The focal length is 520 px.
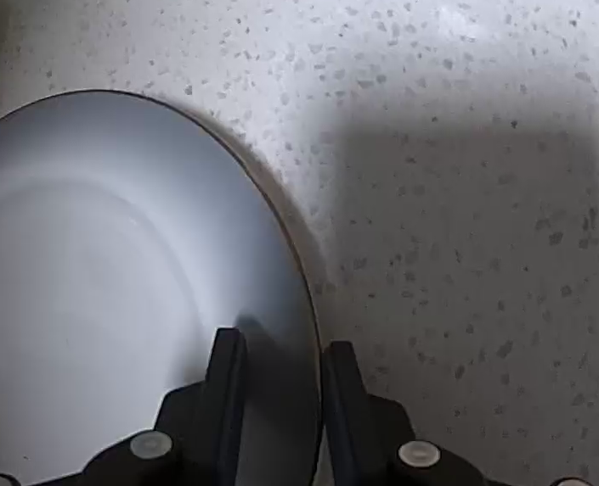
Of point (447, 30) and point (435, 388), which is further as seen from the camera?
point (447, 30)

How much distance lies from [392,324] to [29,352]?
120 mm

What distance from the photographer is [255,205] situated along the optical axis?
140 mm

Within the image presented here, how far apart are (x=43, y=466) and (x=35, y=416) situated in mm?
18

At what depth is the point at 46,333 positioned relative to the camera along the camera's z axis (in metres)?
0.158

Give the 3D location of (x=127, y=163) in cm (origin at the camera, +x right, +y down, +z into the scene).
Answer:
(-5.4, -2.5, 15.7)

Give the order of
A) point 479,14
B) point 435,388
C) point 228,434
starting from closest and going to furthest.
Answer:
point 228,434 < point 435,388 < point 479,14

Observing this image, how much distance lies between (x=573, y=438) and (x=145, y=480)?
10.3 centimetres

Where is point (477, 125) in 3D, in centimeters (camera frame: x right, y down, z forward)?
(5.2, -3.3, 14.3)

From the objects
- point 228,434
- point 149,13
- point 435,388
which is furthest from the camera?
point 149,13

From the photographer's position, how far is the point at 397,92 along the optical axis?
0.500 ft

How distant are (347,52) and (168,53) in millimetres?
68

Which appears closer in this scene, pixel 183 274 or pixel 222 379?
pixel 222 379

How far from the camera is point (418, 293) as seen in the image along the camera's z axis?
0.444 ft

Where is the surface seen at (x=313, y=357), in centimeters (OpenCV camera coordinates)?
(0.3, 2.8, 12.6)

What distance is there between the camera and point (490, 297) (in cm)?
13.0

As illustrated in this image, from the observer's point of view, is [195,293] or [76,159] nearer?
[195,293]

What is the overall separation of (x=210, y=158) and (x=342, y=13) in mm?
70

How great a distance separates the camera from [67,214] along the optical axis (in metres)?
0.165

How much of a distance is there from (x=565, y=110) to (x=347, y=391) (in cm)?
10.4

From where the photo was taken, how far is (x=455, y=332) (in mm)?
130

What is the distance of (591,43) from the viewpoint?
0.455ft

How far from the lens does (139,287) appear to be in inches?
5.93
